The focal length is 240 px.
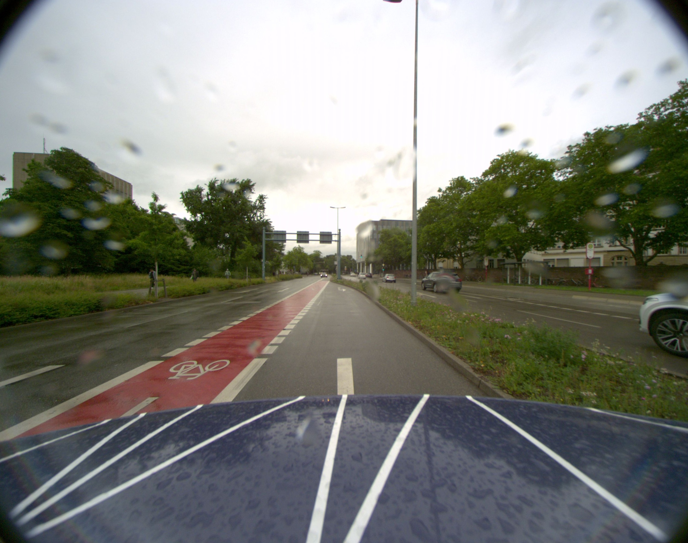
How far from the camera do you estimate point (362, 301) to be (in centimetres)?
1326

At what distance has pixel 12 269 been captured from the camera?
21144 mm

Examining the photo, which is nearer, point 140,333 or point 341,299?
point 140,333

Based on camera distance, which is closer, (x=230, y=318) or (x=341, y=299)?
(x=230, y=318)

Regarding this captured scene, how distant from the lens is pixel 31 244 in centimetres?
1749

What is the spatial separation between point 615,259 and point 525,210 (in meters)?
36.8

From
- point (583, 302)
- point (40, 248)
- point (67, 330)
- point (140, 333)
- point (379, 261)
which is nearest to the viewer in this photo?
point (140, 333)

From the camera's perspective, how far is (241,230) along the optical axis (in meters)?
39.7

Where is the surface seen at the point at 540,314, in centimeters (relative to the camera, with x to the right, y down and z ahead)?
(793, 163, 983)

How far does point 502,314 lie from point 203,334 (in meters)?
10.4

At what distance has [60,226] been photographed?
60.2 ft

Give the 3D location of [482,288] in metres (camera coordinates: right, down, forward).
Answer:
(14.40, 1.50, 25.34)

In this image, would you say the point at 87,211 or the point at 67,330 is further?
the point at 87,211

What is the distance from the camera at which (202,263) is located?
33.2 meters

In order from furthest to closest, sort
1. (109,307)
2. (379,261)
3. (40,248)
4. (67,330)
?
(379,261), (40,248), (109,307), (67,330)

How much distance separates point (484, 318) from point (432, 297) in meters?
9.08

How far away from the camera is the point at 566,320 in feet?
28.5

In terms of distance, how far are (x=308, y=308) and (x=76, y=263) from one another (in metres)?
21.7

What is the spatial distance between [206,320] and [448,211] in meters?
39.9

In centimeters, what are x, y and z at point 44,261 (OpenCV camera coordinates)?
(-2244, -96, 1804)

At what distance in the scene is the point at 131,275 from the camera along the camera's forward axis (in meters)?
27.8

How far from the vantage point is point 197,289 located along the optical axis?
16882 mm

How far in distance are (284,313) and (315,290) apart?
38.5 feet
